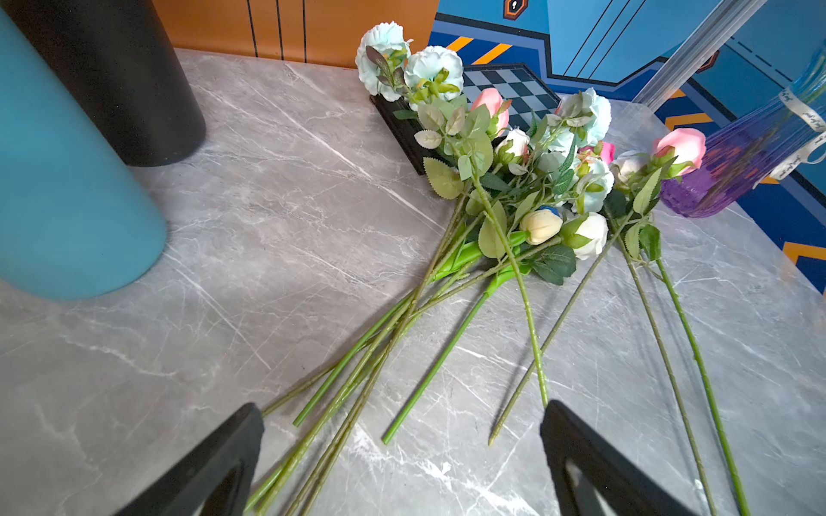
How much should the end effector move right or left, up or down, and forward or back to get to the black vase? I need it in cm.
22.1 cm to the left, 12.0 cm up and 19.2 cm forward, relative to the hand.
